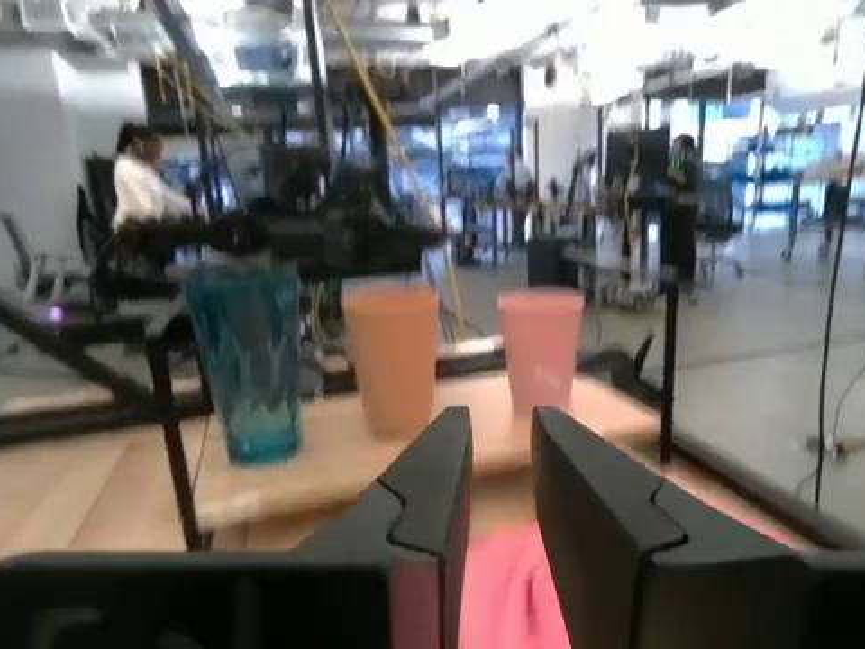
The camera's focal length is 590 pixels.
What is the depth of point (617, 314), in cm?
437.7
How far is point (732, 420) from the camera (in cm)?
269.3
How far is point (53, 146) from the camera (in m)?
4.56
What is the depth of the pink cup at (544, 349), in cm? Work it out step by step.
Real size ≈ 6.8 cm
Edges: (506, 355), (578, 345)
Size in the image = √((578 − 506)² + (355 − 345)²) = 73 px
Depth = focal length × real size / size in the image = 590 × 6.8 / 73 = 55.0 cm
